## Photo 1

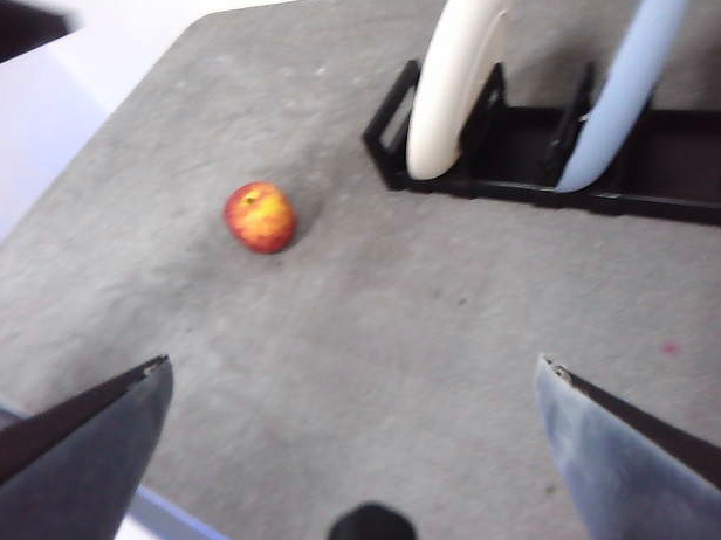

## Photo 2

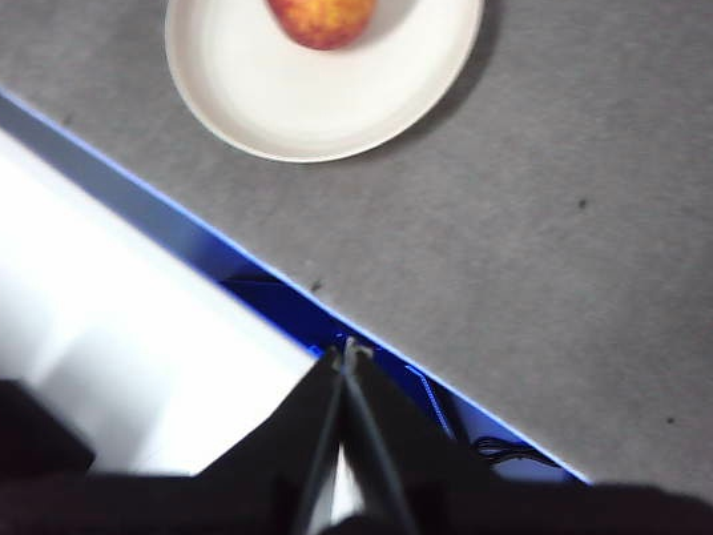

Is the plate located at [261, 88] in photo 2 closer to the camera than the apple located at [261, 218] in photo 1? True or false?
true
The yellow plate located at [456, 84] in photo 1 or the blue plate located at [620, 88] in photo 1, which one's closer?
the blue plate
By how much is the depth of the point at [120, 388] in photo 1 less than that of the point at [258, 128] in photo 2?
10.8 inches
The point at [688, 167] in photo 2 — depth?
13.2 inches
